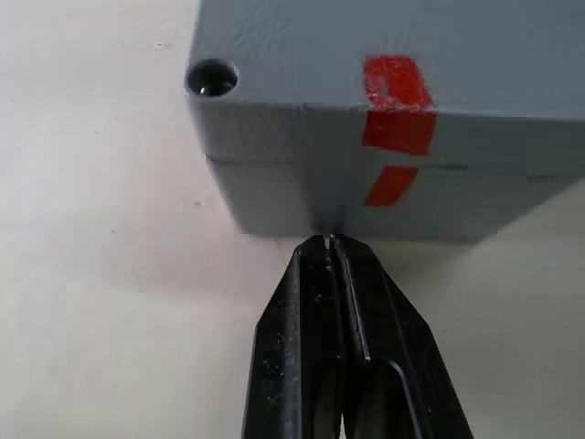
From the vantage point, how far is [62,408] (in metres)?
0.09

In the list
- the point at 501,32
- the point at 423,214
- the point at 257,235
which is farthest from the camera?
the point at 257,235

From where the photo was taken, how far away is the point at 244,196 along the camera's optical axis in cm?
8.1

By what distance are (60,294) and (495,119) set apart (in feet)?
0.37

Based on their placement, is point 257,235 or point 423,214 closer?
point 423,214

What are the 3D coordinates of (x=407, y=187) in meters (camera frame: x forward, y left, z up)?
(0.073, -0.023, 0.006)

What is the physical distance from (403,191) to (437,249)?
3.7 centimetres

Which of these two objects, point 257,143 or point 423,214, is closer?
point 257,143

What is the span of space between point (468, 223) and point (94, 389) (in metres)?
0.10

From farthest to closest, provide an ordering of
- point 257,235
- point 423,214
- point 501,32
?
point 257,235 > point 423,214 > point 501,32

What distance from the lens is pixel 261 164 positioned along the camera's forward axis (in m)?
0.07

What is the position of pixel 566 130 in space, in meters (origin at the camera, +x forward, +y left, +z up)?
(0.056, -0.043, 0.014)

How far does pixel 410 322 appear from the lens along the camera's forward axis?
64 mm

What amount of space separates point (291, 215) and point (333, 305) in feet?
0.10

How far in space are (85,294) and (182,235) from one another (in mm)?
31

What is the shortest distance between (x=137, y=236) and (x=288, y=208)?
0.05 m

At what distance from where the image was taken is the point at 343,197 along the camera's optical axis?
0.08 meters

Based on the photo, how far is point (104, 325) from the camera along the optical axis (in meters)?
0.10

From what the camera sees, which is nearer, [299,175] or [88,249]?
[299,175]

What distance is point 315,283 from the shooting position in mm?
72

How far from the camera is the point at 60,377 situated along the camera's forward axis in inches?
3.55

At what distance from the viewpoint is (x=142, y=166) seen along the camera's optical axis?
0.12 m

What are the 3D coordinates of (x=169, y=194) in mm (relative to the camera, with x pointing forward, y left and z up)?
(111, 38, 7)
